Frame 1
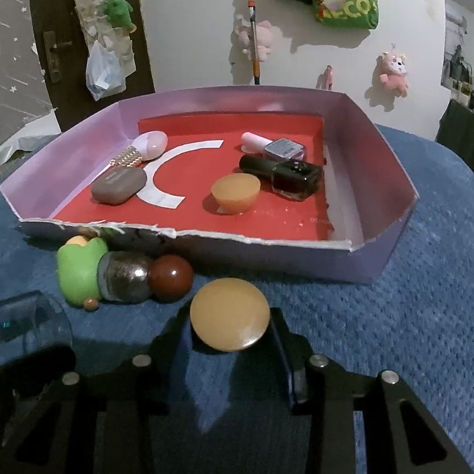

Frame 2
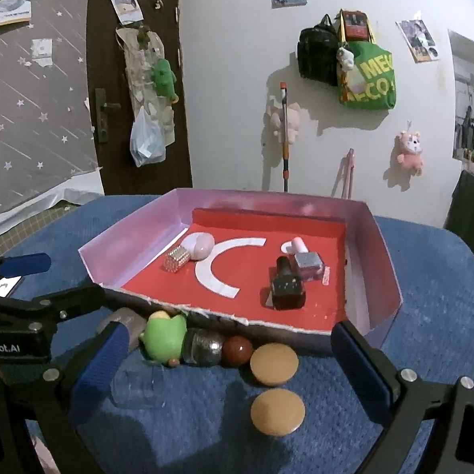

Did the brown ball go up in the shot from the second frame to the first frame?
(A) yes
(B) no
(A) yes
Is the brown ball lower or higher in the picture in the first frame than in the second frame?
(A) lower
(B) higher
(B) higher
